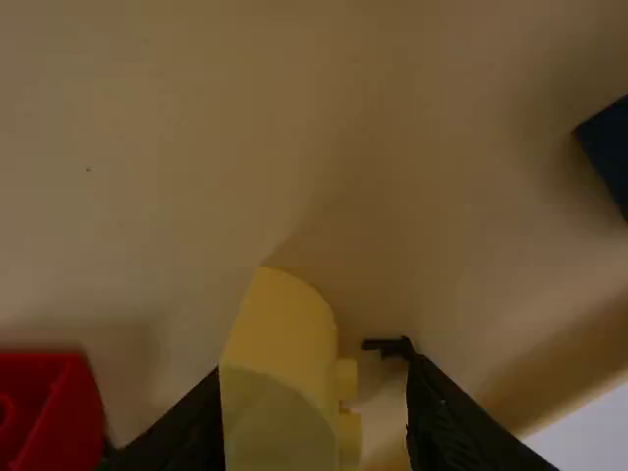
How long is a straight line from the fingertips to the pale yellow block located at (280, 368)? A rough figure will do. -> Straight-line range from the fingertips to the pale yellow block located at (280, 368): 4cm.
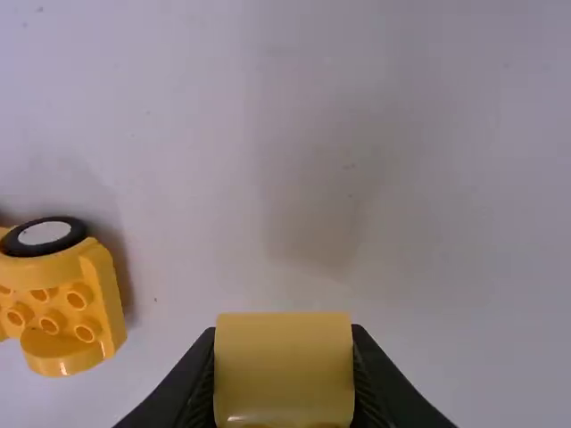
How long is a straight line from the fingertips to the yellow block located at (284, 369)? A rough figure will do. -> Straight-line range from the fingertips to the yellow block located at (284, 369): 2cm.
